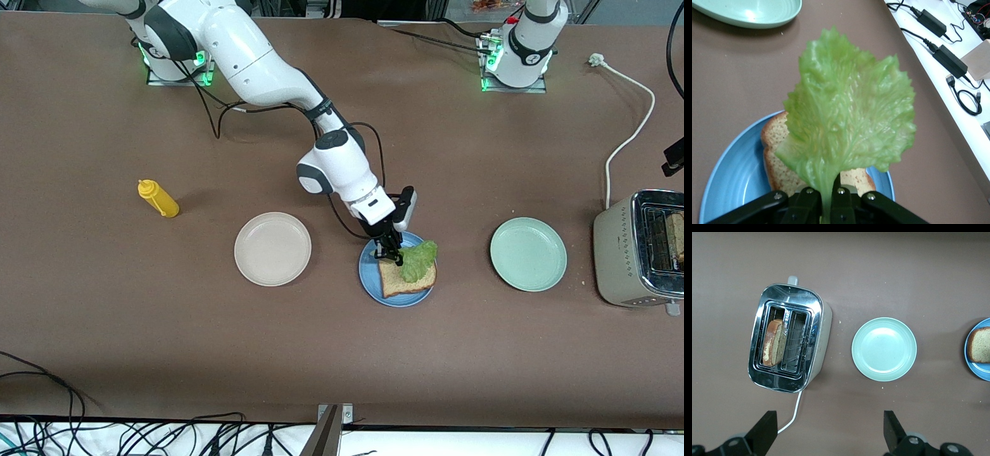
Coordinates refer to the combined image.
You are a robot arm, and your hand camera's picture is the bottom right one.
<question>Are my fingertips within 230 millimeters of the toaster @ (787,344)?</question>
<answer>No.</answer>
